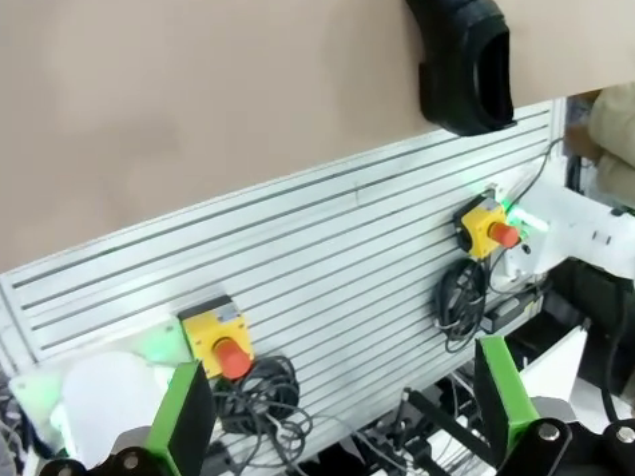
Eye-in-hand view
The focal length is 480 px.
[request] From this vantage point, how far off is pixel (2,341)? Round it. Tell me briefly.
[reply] Pixel (2,341) lies at roughly 49 cm from the camera.
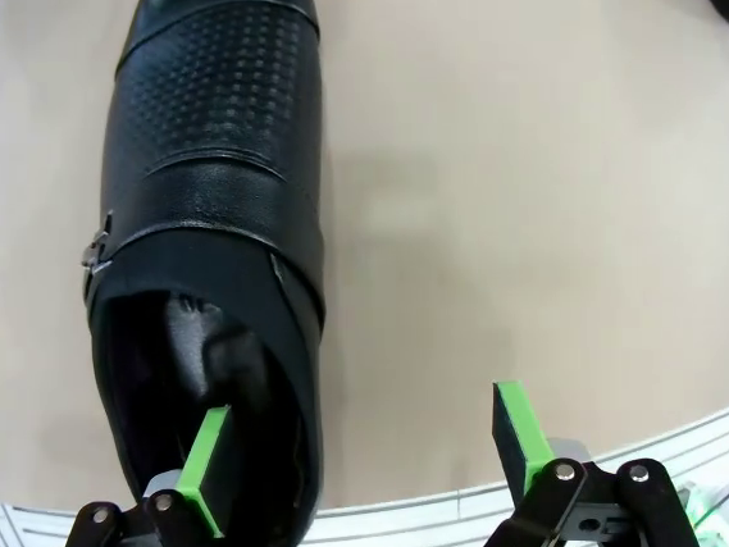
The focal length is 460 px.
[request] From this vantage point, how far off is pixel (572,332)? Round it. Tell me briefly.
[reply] Pixel (572,332) lies at roughly 22 cm from the camera.
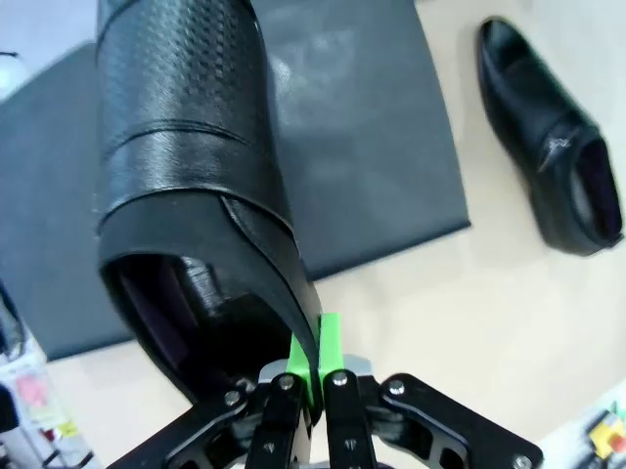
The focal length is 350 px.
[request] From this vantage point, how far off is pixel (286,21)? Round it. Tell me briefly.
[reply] Pixel (286,21) lies at roughly 22 cm from the camera.
